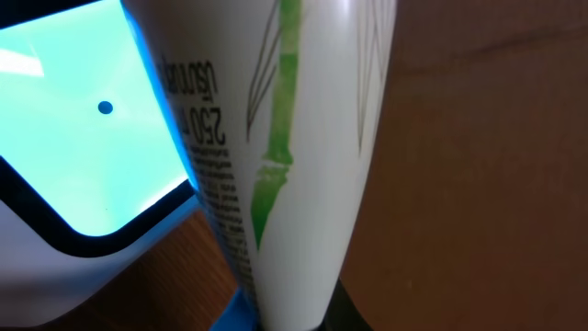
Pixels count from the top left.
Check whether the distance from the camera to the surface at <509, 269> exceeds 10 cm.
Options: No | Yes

Yes

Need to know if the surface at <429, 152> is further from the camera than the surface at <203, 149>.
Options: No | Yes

Yes

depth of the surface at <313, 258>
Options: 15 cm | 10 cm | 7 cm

7 cm

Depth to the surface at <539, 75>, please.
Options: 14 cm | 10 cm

14 cm

